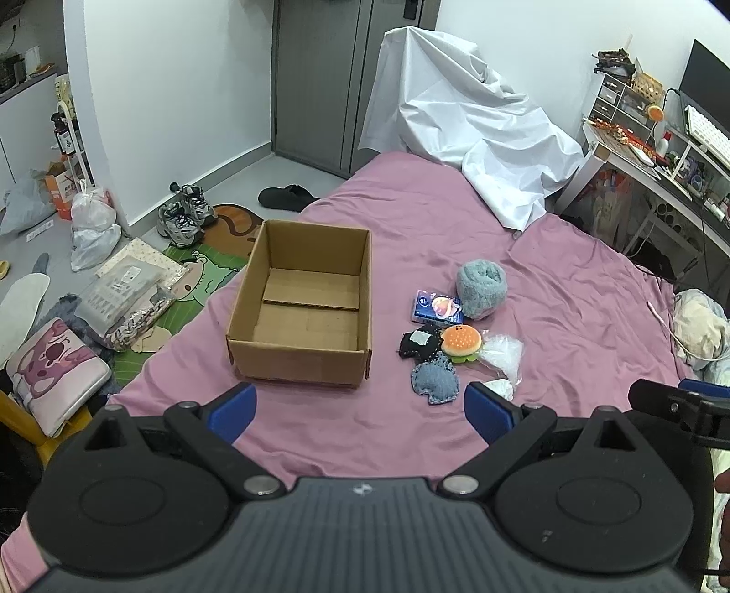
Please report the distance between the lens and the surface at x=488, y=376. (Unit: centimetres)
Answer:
Close to 41.8cm.
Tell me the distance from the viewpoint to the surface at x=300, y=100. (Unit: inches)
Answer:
The depth is 53.7in.
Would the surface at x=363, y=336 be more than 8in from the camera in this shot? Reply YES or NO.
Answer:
YES
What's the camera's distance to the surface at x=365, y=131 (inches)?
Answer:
Estimated at 36.4in.
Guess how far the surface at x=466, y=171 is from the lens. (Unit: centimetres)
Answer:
73.8cm or so.
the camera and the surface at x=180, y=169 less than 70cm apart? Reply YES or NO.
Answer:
NO
